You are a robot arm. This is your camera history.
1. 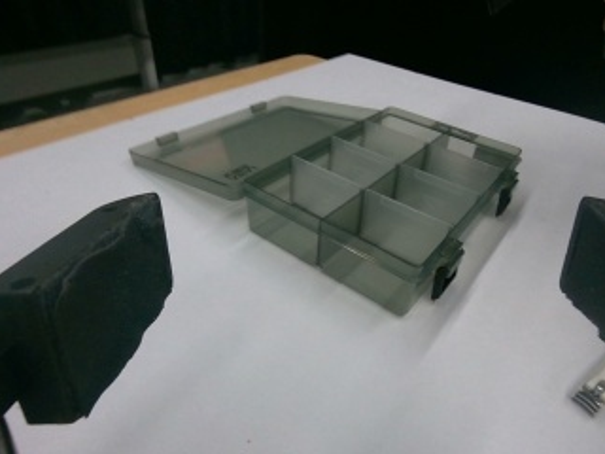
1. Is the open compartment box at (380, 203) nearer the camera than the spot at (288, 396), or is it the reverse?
The spot at (288, 396).
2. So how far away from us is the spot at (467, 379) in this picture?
Around 0.204 m.
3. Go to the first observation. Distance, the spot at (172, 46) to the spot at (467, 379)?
Around 2.292 m.
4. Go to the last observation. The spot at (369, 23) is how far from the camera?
Around 1.035 m.
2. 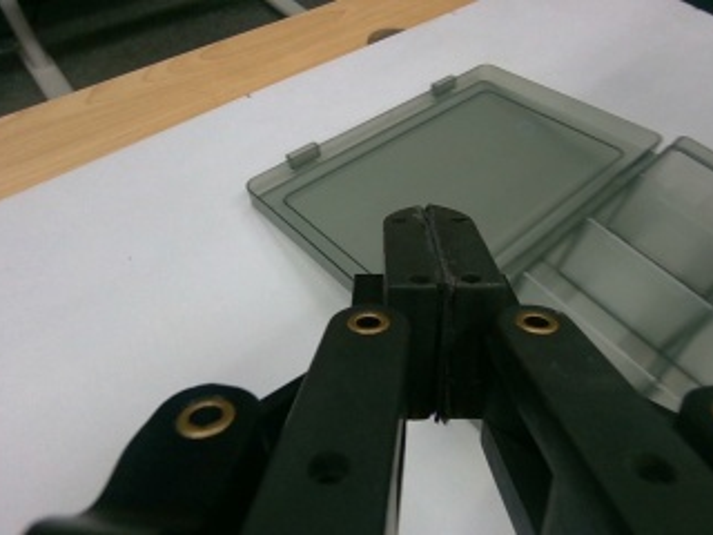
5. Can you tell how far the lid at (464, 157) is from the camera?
Around 0.299 m.
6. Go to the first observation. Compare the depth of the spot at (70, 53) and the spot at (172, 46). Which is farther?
The spot at (172, 46).
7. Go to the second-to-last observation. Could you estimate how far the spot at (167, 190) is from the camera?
Around 0.336 m.
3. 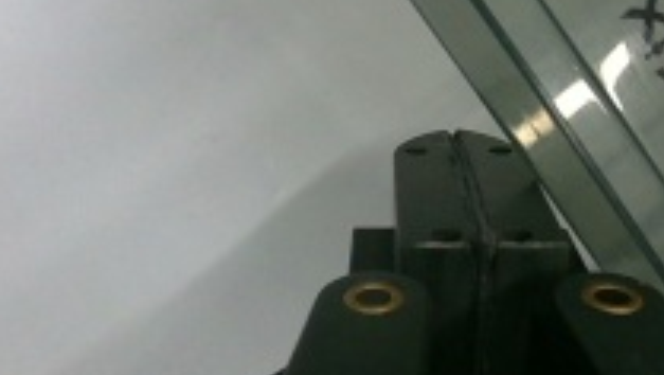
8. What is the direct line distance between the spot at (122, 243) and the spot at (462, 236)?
Around 0.055 m.
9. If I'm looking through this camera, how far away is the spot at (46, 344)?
Around 0.104 m.
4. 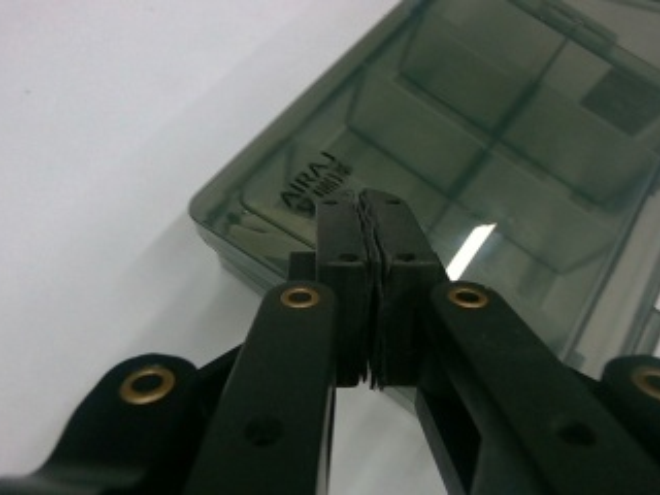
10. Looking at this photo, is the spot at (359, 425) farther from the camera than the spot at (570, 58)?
Nope.
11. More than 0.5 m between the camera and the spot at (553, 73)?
Nope.
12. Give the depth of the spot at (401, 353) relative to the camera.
Around 0.087 m.
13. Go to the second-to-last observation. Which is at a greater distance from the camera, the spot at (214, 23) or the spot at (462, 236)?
The spot at (214, 23).
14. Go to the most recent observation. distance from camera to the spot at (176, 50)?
Around 0.231 m.
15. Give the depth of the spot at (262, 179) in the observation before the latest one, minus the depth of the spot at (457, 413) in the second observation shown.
0.026 m.
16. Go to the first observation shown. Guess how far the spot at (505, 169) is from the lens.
Around 0.301 m.
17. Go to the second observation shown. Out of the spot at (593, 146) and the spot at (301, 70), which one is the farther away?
The spot at (301, 70).
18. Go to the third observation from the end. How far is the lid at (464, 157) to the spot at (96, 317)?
Around 0.219 m.
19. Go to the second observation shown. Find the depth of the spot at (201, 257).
Around 0.249 m.
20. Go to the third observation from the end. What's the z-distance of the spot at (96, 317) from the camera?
Around 0.228 m.
